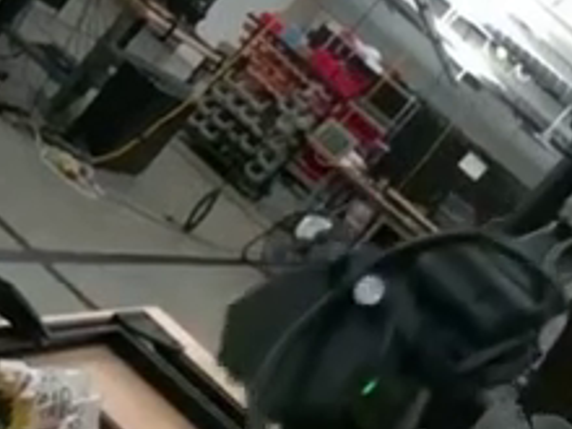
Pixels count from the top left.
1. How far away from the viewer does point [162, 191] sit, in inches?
around 168.1 inches
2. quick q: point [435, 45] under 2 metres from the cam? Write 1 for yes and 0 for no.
0
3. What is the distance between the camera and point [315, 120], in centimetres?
around 430.4 centimetres
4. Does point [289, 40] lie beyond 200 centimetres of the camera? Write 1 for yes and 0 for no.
1
